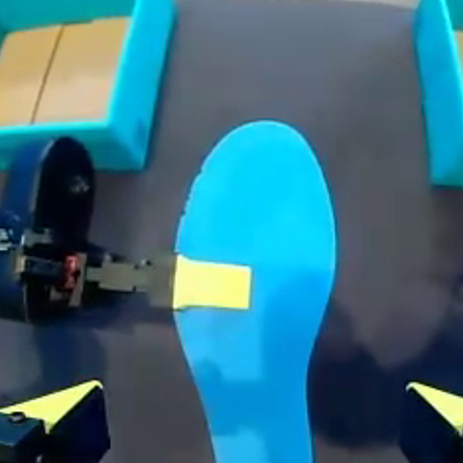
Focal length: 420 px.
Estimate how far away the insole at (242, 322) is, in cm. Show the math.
Actual size ~ 7.7 cm
Edges: (176, 322), (320, 322)
Apparent size = 320 - 176 = 144 px
Depth = focal length * actual size / apparent size = 420 * 7.7 / 144 = 22.5 cm
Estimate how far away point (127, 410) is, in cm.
51.1
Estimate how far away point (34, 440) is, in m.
0.07
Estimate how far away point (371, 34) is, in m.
0.60
